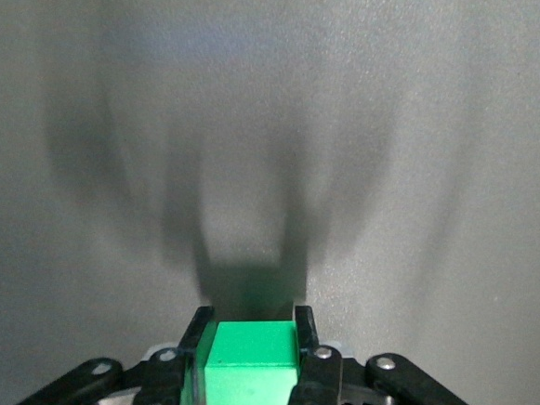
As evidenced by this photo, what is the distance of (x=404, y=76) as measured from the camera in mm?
139

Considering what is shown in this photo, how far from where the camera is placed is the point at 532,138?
0.472 feet

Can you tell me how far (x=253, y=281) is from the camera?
0.168m

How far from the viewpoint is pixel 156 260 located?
167 millimetres

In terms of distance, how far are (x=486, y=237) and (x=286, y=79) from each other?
112 mm

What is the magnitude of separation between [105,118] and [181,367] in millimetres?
101

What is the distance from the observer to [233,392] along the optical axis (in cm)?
12.8

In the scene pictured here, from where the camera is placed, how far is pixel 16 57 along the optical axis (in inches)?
5.59

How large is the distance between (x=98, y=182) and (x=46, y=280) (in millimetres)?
59

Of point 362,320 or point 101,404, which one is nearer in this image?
point 101,404

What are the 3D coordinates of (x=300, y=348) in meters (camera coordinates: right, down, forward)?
(0.011, 0.051, 0.123)

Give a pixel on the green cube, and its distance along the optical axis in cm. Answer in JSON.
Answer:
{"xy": [253, 360], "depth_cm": 12.9}

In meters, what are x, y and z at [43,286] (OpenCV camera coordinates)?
(-0.108, 0.040, 0.173)

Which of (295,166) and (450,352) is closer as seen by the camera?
(295,166)

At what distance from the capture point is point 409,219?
156 millimetres

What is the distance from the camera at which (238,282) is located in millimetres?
169

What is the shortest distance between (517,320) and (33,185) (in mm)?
232

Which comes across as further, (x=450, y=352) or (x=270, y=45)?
(x=450, y=352)
